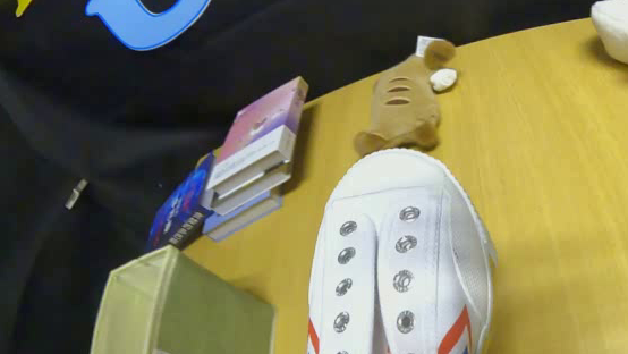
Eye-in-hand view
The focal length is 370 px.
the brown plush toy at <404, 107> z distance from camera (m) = 0.49
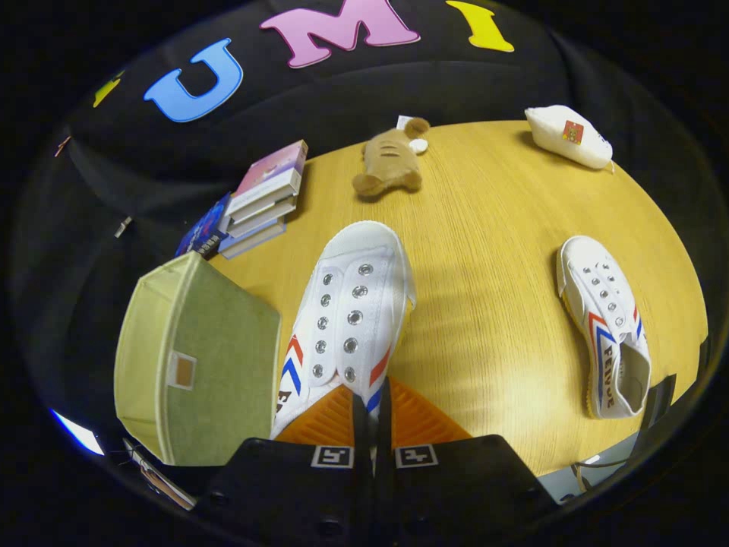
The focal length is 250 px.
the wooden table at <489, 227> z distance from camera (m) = 0.31
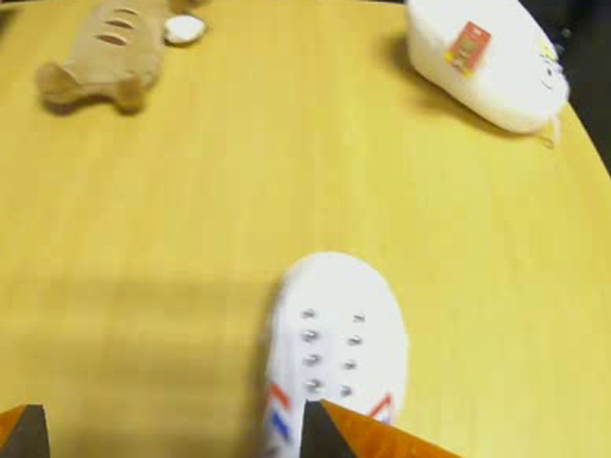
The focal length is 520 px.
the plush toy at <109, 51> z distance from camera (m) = 0.45
